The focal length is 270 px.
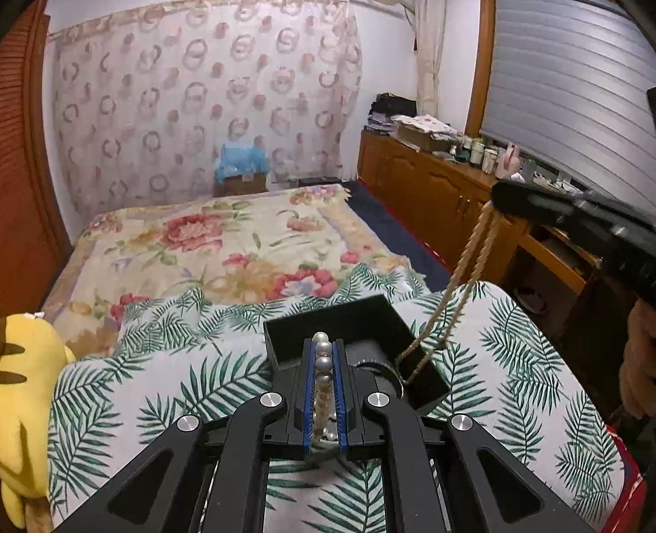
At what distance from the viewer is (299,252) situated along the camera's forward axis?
922mm

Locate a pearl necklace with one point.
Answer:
(323, 362)

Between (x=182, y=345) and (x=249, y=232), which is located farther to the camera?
(x=249, y=232)

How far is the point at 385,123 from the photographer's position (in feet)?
6.08

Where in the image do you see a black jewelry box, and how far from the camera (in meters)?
(347, 329), 0.280 meters

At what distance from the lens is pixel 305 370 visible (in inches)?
3.67

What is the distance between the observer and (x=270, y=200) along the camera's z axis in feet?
4.07

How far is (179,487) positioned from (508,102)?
6.861ft

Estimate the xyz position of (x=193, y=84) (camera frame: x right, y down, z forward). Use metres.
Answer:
(-0.892, -1.241, 1.331)

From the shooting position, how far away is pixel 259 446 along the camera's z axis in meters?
0.06

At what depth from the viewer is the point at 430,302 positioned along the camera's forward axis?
353 mm

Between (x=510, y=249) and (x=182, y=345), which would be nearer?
(x=182, y=345)

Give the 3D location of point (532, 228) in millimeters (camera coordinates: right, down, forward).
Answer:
(973, -198, 1006)

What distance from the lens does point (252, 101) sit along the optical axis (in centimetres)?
160.3

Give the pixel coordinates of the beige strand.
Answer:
(458, 268)

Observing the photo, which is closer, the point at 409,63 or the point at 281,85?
the point at 281,85

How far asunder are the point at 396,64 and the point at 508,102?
39.11 inches

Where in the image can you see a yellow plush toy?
(14, 377)

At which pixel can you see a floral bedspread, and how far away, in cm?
[220, 241], 94.5 cm

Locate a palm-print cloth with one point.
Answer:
(193, 377)

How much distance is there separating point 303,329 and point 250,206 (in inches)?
40.88

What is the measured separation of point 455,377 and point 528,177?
155.8cm

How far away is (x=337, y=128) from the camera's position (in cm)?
193.1
